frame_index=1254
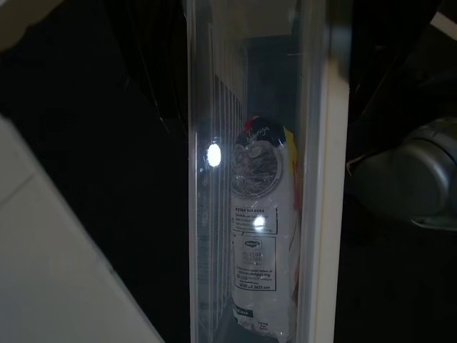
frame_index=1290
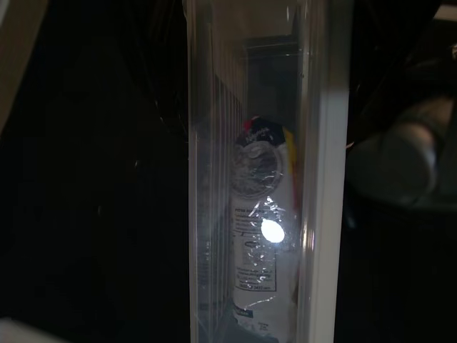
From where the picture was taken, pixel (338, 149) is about 94 mm away.
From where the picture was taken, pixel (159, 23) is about 70 mm away.
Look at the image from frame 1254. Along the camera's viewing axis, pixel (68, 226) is 601 mm out.
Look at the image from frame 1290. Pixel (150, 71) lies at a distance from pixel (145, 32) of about 9 mm.
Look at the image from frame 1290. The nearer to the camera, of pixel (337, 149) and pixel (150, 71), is pixel (150, 71).
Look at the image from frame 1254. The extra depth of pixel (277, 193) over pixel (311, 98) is 30 mm.
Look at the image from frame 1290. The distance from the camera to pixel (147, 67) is 73 mm.
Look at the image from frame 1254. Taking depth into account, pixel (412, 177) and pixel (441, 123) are 52 mm apart.
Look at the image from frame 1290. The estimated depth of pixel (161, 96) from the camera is 81 mm.
